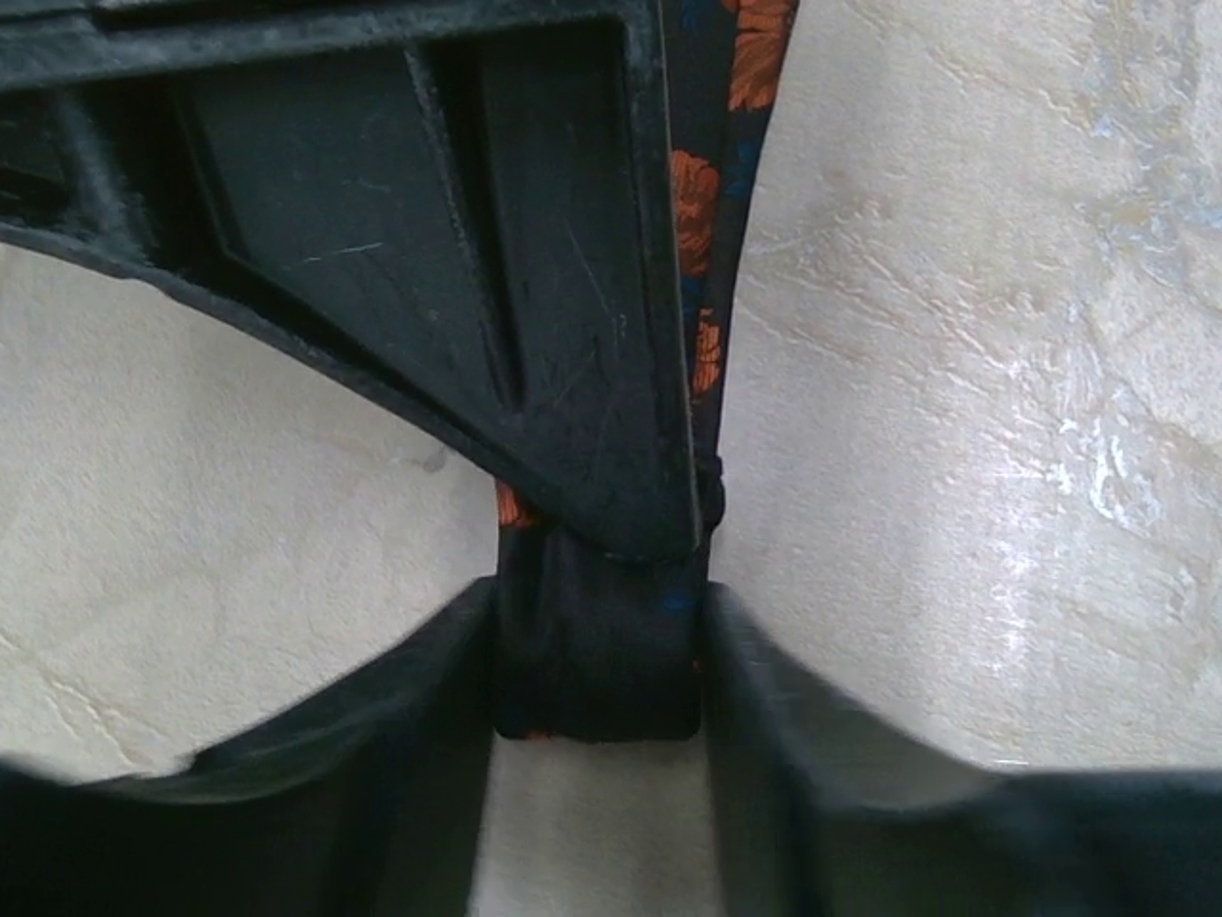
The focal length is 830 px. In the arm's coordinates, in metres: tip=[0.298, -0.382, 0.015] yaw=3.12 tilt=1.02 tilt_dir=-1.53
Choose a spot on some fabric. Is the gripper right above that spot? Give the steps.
Fabric: at (594, 612)
Going straight down, the gripper lands at: (601, 597)
Error right in the picture ≈ 0.001 m
Error up in the picture ≈ -0.003 m
Picture right, in the arm's axes = (cos(yaw), sin(yaw)) = (cos(3.12), sin(3.12)) = (-1.000, 0.022)
Picture up, in the arm's axes = (-sin(yaw), cos(yaw)) = (-0.022, -1.000)
Move = error right * picture right + error up * picture up = 0.001 * (-1.000, 0.022) + (-0.003) * (-0.022, -1.000) = (-0.001, 0.003) m
New position = tip + move = (0.298, -0.382) + (-0.001, 0.003) = (0.297, -0.379) m
Distance to move = sqrt((-0.001)^2 + 0.003^2) = 0.003 m
Lined up (within 0.02 m)? 0.003 < 0.02, so yes
